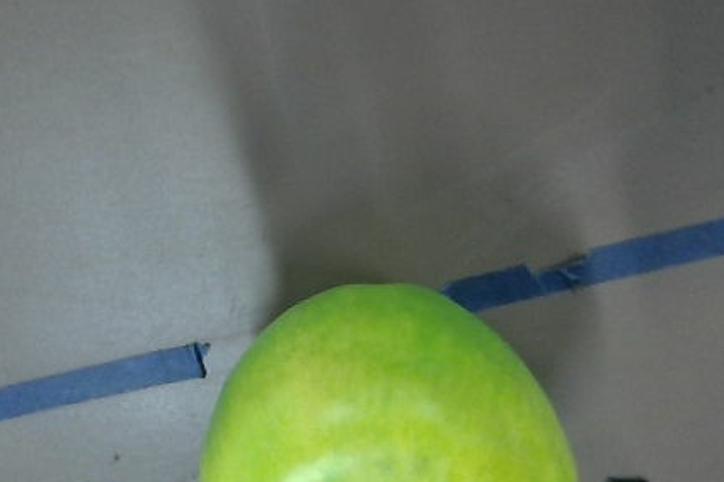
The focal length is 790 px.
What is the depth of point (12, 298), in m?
0.215
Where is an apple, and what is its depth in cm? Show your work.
Pixel: (387, 465)
Opposite edges: (203, 453), (569, 453)
Size in pixels = 569 - 203 = 366 px
Physical size ≈ 7.8 cm
Distance from the camera = focal length × physical size / size in pixels = 790 × 7.8 / 366 = 16.8 cm
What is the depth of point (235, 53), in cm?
19.4
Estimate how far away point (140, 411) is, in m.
0.222
